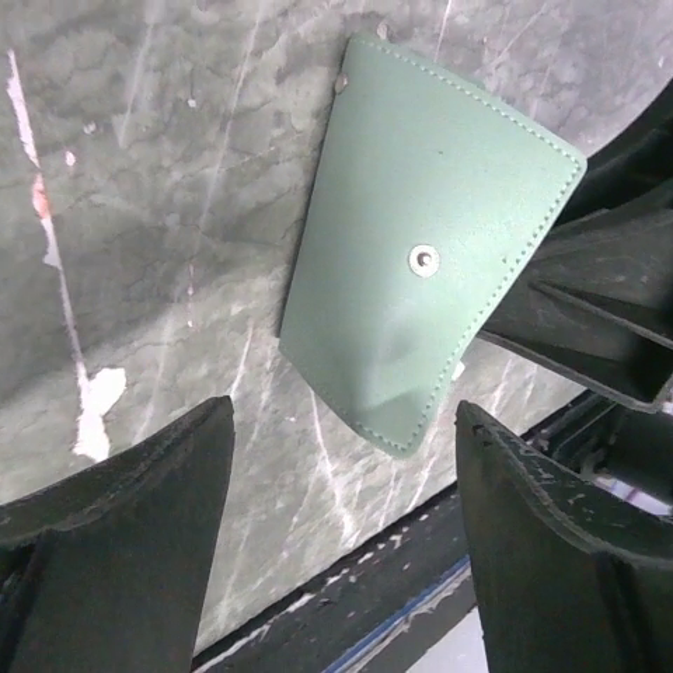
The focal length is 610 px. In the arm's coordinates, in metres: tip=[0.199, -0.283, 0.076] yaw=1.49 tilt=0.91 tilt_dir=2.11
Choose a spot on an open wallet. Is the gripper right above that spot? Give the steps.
Open wallet: at (407, 302)
Where the gripper would land: (198, 335)
Error right in the picture ≈ 0.038 m
Error up in the picture ≈ 0.015 m
Picture right, in the arm's axes = (cos(yaw), sin(yaw)) = (cos(1.49), sin(1.49)) = (0.081, 0.997)
Picture up, in the arm's axes = (-sin(yaw), cos(yaw)) = (-0.997, 0.081)
Move = error right × picture right + error up × picture up = 0.038 × (0.081, 0.997) + 0.015 × (-0.997, 0.081) = (-0.012, 0.039) m
New position = tip + move = (0.199, -0.283) + (-0.012, 0.039) = (0.187, -0.244) m
Distance to move = √((-0.012)² + 0.039²) = 0.041 m
Lined up (within 0.02 m)? 0.041 ≥ 0.02, so no
